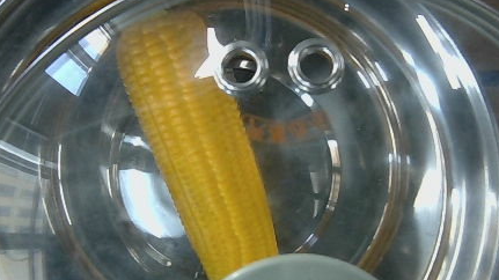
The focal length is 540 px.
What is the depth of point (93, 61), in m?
0.200
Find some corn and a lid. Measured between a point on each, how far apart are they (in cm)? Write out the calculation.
Corn: pixel (189, 118), depth ≈ 24.1 cm
Lid: pixel (243, 112), depth ≈ 26.0 cm
Gap in the image plane ≈ 2.4 cm
Depth gap = 26.0 - 24.1 = 1.9 cm
Distance = √(gap in the image plane² + depth gap²) = √(2.4² + 1.9²) = 3.1 cm
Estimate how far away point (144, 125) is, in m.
0.242
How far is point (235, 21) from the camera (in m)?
0.219
